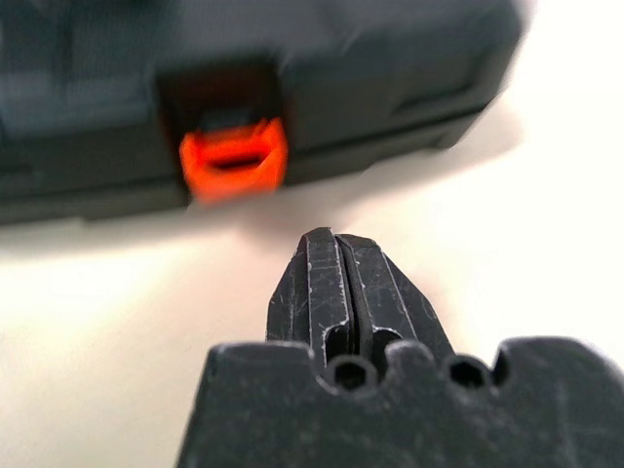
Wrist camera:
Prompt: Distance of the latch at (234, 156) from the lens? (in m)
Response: From the viewpoint of this photo, the latch at (234, 156) is 0.116 metres away.

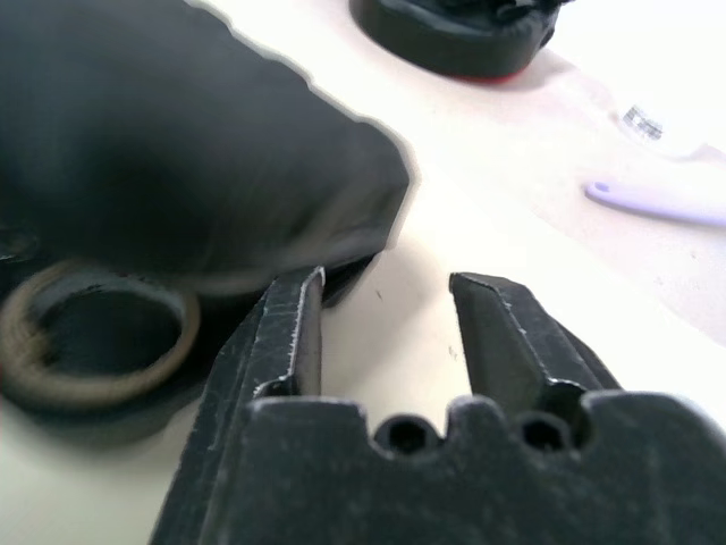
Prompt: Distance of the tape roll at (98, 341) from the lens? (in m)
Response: From the viewpoint of this photo, the tape roll at (98, 341) is 0.127 metres away.

